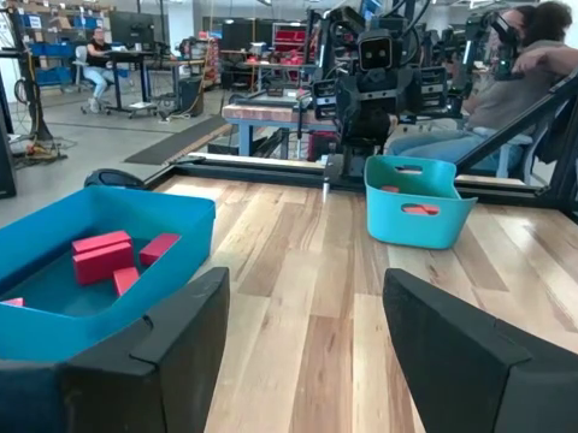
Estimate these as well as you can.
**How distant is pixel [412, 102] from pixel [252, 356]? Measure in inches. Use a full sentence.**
The distance separating pixel [252, 356] and pixel [412, 102] is roughly 16.1 inches.

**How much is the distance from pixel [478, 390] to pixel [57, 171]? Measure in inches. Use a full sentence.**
The Euclidean distance from pixel [478, 390] to pixel [57, 171] measures 156.8 inches.

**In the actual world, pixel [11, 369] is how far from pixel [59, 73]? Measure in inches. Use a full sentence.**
Pixel [11, 369] and pixel [59, 73] are 248.6 inches apart.

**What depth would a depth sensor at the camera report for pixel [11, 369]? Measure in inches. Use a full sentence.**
The camera is separated from pixel [11, 369] by 1.4 inches.

